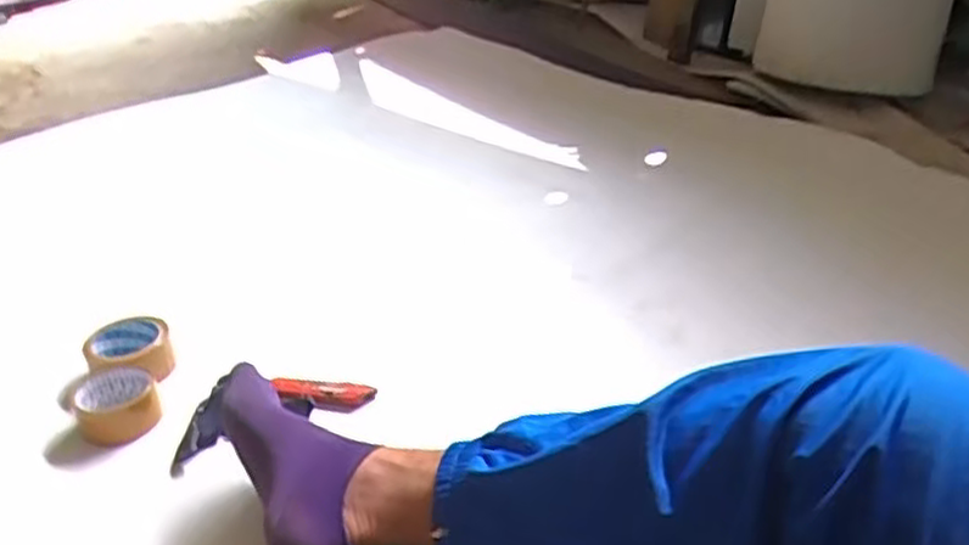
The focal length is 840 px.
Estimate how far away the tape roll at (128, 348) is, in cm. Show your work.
Edge pixels: (81, 349), (173, 350)
Real size ≈ 10.8 cm
Apparent size = √((173 − 81)² + (350 − 349)²) = 92 px
Depth = focal length × real size / apparent size = 840 × 10.8 / 92 = 98.6 cm
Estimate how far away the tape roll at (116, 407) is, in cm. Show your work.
Edge pixels: (71, 407), (162, 407)
Real size ≈ 9.9 cm
Apparent size = 162 − 71 = 91 px
Depth = focal length × real size / apparent size = 840 × 9.9 / 91 = 91.4 cm
